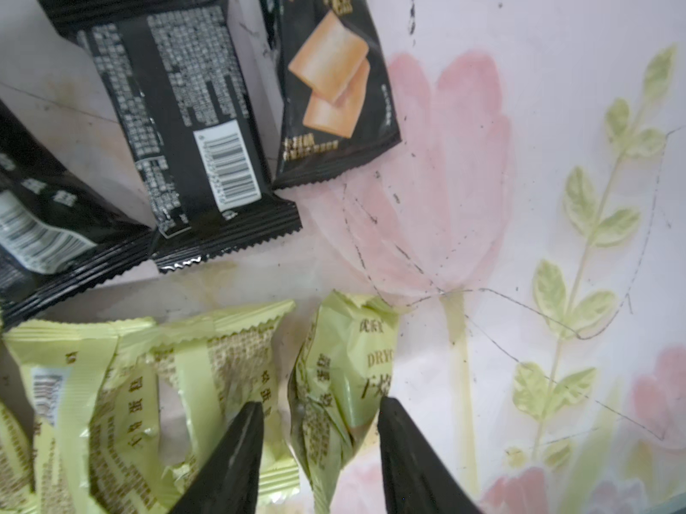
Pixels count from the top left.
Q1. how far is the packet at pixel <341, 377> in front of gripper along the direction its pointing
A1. 0.6cm forward.

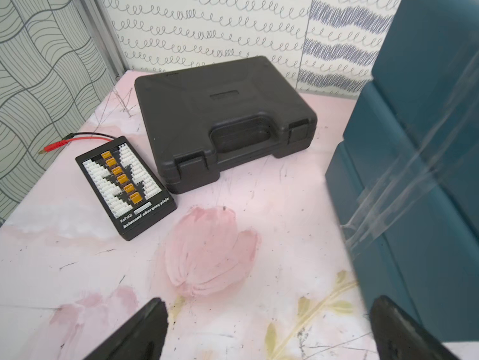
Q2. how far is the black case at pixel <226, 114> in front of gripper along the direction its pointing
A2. 24.8cm forward.

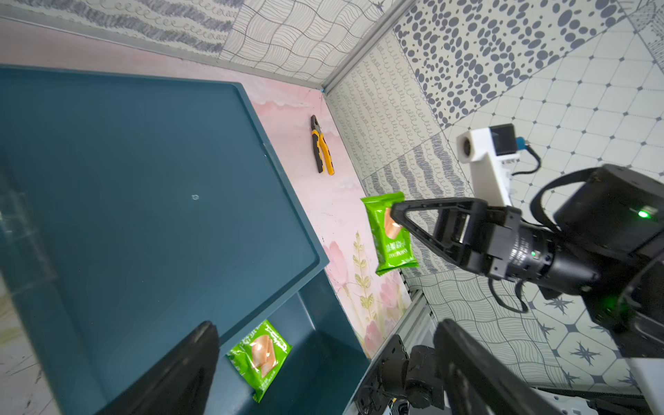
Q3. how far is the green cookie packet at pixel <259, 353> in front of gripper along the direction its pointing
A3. 7.0cm forward.

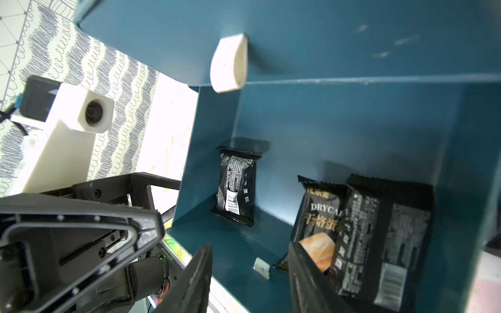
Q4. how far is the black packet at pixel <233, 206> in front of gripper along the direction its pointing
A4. 8.0cm forward.

